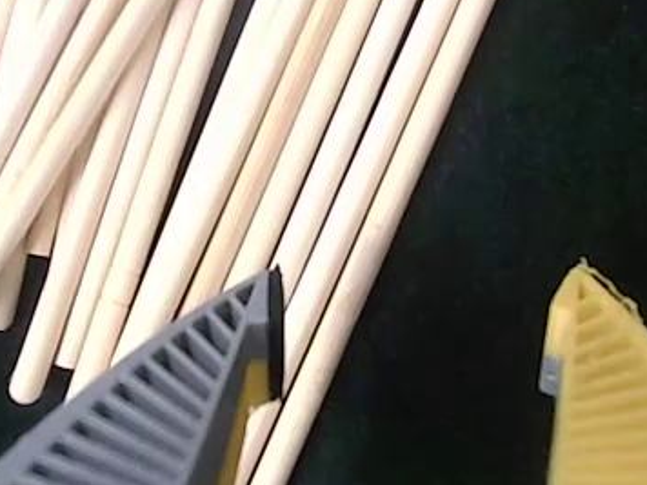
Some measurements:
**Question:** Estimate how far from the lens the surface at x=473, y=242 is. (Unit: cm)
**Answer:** Around 14.4 cm

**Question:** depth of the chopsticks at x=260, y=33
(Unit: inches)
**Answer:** Around 6.1 in

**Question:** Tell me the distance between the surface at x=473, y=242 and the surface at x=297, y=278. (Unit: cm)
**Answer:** Around 3.2 cm

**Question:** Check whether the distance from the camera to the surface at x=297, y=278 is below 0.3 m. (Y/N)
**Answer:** Y

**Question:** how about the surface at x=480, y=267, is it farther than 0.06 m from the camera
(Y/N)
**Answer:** Y

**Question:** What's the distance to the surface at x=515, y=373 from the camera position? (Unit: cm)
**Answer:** Around 14.2 cm

